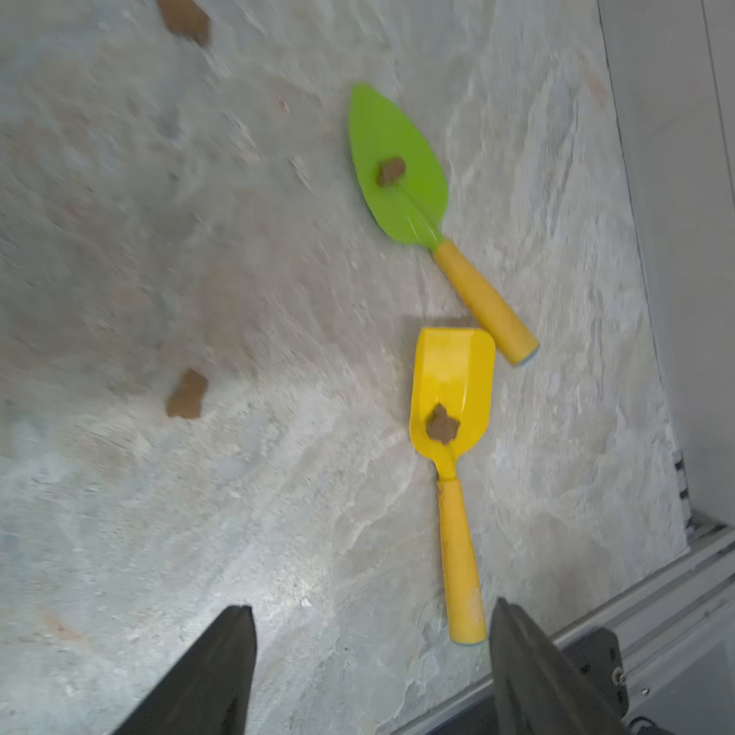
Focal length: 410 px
lateral correction for the yellow trowel at pixel (450,490) (inches)	right: 2.1
the soil at pixel (442,425) offset from the gripper tips along pointing direction (inches)	7.1
the soil at pixel (442,425) lateral side vs the fingertips	right
